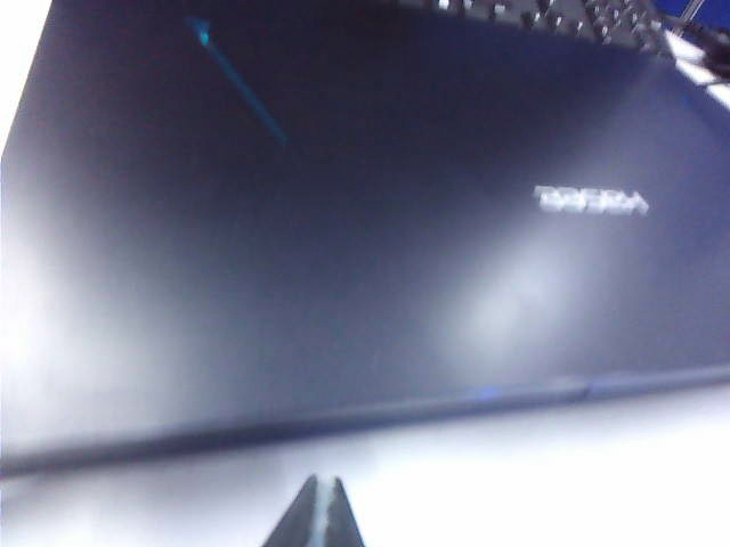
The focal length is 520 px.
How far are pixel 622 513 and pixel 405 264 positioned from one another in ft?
0.260

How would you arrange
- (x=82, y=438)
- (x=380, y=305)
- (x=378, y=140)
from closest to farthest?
1. (x=82, y=438)
2. (x=380, y=305)
3. (x=378, y=140)

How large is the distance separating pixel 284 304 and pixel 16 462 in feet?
0.185

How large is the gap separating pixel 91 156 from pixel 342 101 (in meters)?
0.088

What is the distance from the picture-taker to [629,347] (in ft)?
0.467

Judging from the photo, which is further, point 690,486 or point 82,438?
point 690,486

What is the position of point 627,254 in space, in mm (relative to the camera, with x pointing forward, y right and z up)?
(171, 83, 7)

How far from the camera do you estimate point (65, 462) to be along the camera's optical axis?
9.1cm

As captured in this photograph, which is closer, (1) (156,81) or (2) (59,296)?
(2) (59,296)

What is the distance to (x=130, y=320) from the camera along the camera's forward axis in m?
0.106

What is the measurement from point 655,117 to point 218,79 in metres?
0.211

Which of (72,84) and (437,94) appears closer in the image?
(72,84)

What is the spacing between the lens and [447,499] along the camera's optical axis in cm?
11.4

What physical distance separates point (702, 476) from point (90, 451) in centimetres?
14.6

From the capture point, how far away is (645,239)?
0.178 meters

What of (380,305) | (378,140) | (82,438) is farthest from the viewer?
(378,140)

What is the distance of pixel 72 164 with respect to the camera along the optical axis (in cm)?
13.1

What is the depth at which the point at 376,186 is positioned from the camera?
0.518ft

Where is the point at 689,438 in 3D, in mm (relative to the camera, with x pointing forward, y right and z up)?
(144, 87, -45)

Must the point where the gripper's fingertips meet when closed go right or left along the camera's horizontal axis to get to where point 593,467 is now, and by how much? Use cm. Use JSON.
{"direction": "right", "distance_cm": 6.4}

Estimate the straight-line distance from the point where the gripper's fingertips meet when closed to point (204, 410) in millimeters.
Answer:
26

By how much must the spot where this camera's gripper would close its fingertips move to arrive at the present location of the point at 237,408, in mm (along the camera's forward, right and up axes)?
(5, -17, 12)

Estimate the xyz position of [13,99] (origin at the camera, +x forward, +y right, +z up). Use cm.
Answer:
(16.3, -11.4, 5.5)

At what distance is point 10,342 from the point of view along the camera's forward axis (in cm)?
9.7

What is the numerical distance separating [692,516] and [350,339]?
96 millimetres

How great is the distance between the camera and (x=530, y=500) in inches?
4.69
